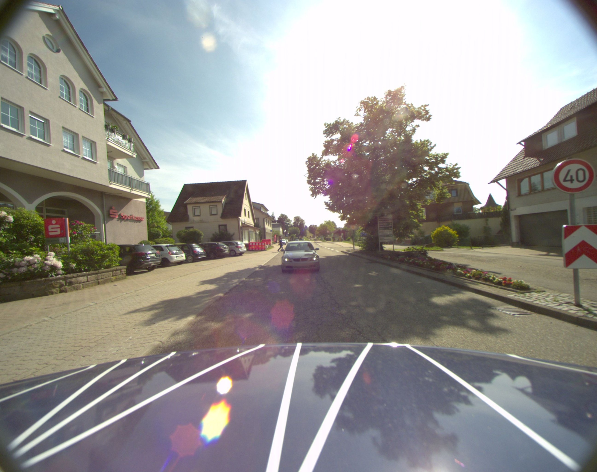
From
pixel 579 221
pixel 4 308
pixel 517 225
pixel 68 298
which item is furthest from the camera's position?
pixel 517 225

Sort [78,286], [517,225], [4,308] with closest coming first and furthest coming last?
[4,308], [78,286], [517,225]

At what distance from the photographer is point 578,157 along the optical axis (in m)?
12.0

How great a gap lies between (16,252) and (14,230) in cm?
103

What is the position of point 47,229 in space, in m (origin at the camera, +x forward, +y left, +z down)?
(7.59, 9.14, -0.32)

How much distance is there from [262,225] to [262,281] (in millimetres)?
36539

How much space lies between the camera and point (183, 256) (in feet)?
48.9

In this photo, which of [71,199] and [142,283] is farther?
[71,199]

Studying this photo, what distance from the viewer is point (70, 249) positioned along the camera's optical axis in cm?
843

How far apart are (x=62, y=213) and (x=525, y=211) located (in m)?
33.3

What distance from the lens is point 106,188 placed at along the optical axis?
1351 cm

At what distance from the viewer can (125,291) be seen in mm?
7608

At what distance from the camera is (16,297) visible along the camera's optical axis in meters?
6.10

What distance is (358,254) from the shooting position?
16775mm

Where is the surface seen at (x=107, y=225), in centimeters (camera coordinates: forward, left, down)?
(1507, 1384, -95)

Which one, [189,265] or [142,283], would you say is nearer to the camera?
[142,283]

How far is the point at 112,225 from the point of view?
1542 centimetres

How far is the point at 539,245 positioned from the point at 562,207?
129 inches

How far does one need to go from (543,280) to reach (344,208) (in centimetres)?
1278

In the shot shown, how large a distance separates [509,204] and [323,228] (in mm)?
53175

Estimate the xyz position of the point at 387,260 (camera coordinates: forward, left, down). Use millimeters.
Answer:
(11656, -4861, 1239)

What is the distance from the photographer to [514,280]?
6721 millimetres

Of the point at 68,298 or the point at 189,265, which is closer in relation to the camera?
the point at 68,298
